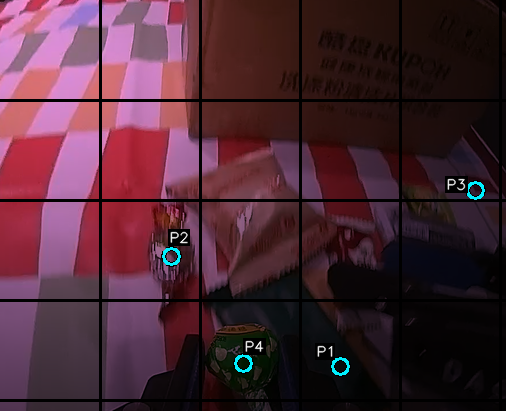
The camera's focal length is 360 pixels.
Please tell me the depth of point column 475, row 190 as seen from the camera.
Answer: 11.0 inches
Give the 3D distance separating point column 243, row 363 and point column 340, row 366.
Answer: 2.5 inches
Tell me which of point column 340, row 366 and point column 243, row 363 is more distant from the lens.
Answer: point column 340, row 366
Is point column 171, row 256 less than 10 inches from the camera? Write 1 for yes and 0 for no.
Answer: 1
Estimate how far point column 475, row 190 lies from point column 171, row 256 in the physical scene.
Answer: 10.7 inches
